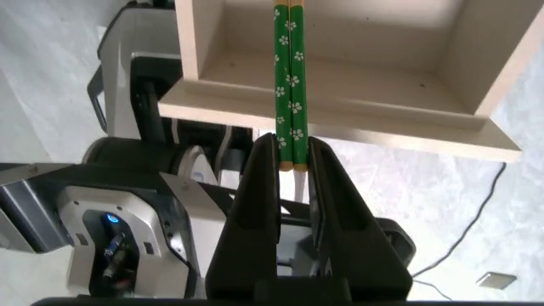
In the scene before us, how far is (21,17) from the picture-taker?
0.789 m

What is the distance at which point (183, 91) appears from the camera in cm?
32.5

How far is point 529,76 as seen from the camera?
0.780 metres

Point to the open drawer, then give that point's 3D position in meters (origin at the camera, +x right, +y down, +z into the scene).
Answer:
(373, 81), at (0.133, -0.094, 0.365)

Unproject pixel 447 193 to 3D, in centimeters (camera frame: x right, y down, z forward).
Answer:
(68.3, 15.8, 108.4)

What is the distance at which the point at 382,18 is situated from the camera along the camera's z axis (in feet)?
1.281

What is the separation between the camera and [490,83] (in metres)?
0.298

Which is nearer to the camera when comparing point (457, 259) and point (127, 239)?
point (127, 239)

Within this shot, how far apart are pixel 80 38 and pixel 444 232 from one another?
1.551m

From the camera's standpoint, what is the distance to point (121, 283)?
0.408 metres

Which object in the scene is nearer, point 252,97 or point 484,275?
point 252,97

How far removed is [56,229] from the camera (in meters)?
0.412

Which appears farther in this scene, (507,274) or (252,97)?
(507,274)

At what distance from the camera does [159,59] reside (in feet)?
1.895

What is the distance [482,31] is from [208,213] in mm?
383

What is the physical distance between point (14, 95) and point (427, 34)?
4.226ft

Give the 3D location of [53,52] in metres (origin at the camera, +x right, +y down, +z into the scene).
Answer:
(-0.668, -0.308, 0.848)

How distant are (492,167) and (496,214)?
267 millimetres
